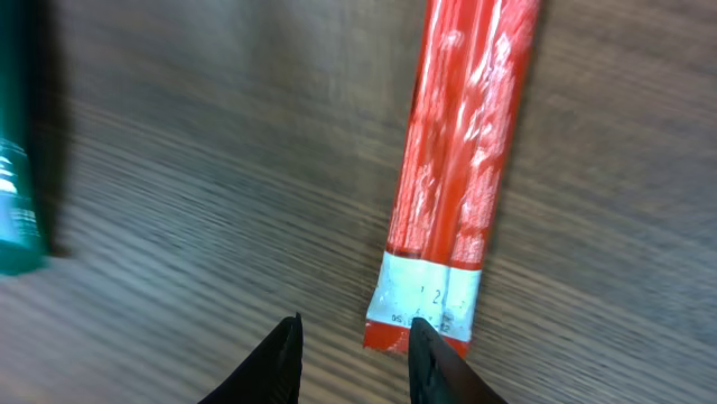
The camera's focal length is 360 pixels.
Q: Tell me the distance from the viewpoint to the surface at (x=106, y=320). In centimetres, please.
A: 14.8 centimetres
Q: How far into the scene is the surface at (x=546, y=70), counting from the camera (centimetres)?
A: 10.0 centimetres
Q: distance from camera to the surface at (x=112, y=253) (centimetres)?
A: 14.2 centimetres
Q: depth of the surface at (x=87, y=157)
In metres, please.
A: 0.136 metres
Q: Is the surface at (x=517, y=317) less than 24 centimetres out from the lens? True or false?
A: true
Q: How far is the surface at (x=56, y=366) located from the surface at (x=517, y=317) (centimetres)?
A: 19.1 centimetres
